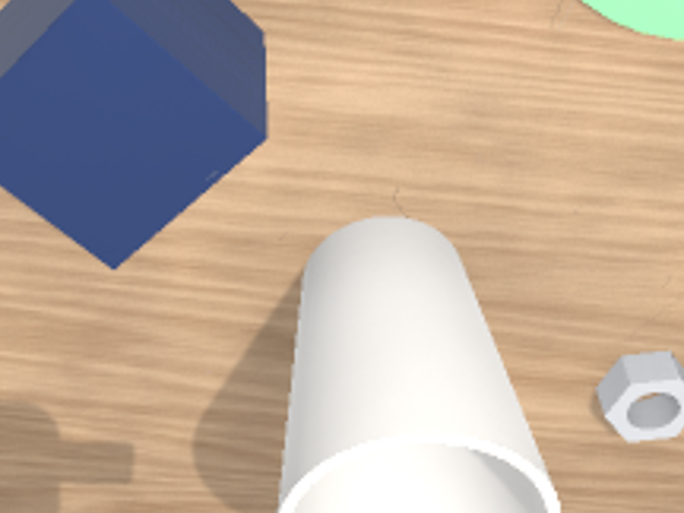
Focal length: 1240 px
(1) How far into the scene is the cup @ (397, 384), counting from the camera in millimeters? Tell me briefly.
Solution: That's 300 mm.
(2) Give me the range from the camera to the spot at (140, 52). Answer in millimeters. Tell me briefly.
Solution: Its depth is about 273 mm.
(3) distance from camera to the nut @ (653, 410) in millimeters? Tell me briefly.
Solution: 416 mm from the camera.
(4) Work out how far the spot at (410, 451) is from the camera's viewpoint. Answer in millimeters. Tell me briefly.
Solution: Close to 361 mm.
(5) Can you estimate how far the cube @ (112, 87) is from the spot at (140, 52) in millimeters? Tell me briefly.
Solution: Just about 11 mm.
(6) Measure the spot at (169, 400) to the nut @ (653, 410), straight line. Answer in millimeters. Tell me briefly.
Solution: approx 158 mm
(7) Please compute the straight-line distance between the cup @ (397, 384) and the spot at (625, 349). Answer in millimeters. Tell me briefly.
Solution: I'd say 131 mm.
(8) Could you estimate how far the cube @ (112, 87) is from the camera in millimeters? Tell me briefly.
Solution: The cube @ (112, 87) sits about 277 mm away.
